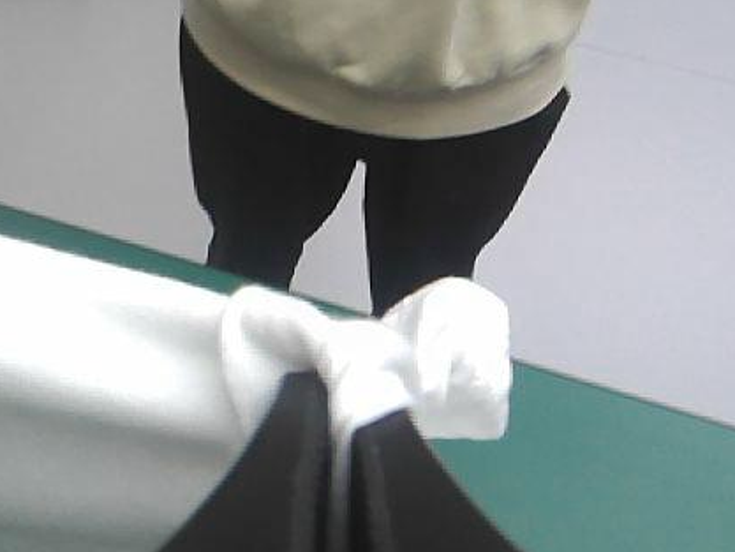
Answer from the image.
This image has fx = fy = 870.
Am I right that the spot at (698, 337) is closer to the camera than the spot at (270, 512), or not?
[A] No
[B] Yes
A
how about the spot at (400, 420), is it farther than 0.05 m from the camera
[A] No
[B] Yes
B
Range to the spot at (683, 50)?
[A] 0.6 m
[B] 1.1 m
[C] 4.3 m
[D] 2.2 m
D
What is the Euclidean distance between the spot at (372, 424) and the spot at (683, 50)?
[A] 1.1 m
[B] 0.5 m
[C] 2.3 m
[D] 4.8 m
C
